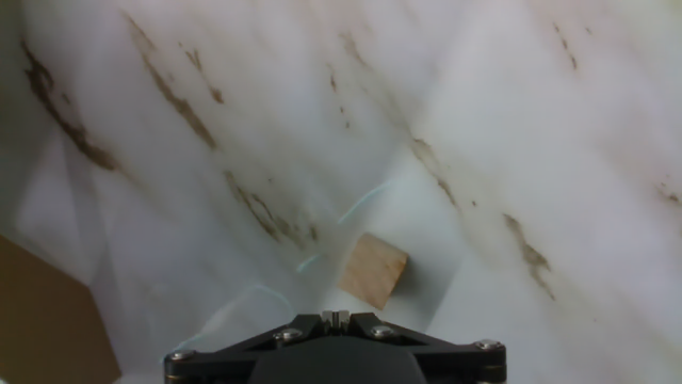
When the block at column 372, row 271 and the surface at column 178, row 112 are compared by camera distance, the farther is the surface at column 178, row 112.
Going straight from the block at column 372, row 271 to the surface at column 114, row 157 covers 191 mm.
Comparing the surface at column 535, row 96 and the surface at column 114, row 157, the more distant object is the surface at column 114, row 157.
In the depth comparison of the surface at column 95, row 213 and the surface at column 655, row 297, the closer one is the surface at column 655, row 297.
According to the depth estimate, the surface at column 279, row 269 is 312 mm from the camera.
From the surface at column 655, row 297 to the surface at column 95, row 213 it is 354 mm.
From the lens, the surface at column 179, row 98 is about 314 mm away.
